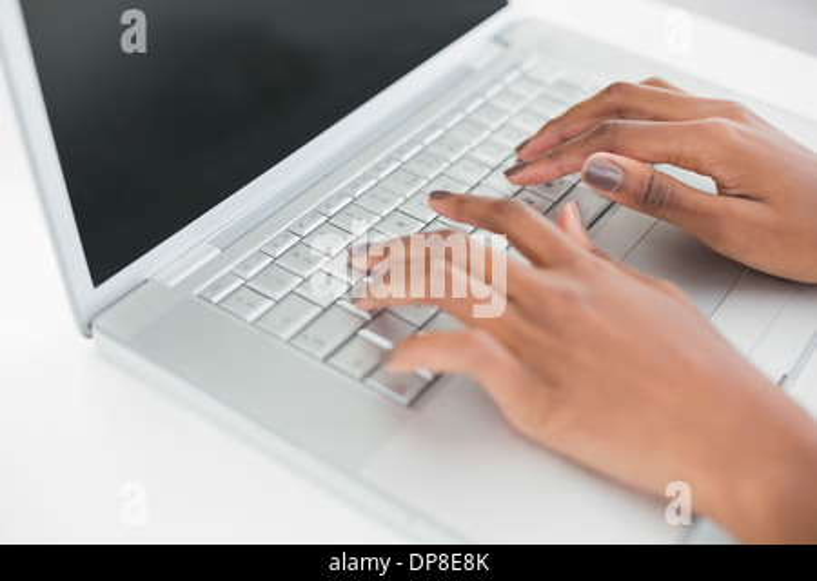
Query: What distance separates the laptop key at pixel (327, 333) from the camera (cm)?
Result: 50.9cm
Query: Find the real distance, not the image one, between the laptop keyboard at pixel (394, 216) and the laptop key at pixel (327, 333). (in cm)
Result: 7.6cm
